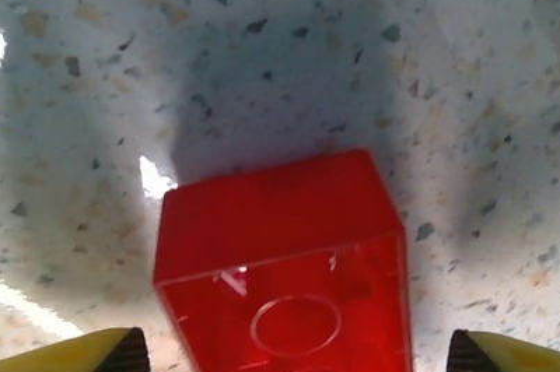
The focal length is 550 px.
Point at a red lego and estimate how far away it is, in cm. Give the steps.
Pixel: (282, 276)
Edge pixels: (180, 334), (408, 318)
Size in the image = √((408 - 180)² + (334 - 318)²) = 229 px
True size ≈ 3.2 cm
Depth = focal length × true size / size in the image = 550 × 3.2 / 229 = 7.7 cm
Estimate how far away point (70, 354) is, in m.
0.078
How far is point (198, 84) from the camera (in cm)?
7.8
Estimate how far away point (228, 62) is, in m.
0.077
